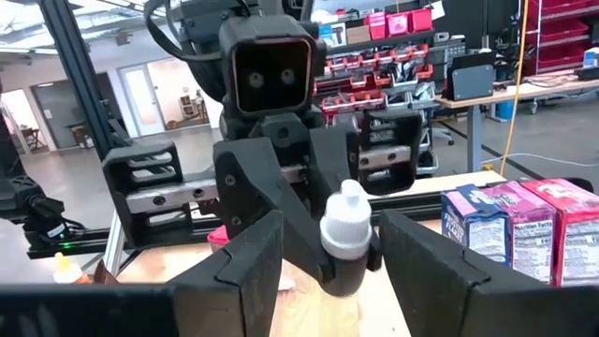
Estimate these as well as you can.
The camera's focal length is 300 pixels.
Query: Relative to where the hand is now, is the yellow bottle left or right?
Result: Should be left.
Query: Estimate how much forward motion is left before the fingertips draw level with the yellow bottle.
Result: Around 22 cm to go.
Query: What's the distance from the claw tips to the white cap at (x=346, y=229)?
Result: 1 cm, roughly.
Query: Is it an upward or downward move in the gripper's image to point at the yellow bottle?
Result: I'd say down.
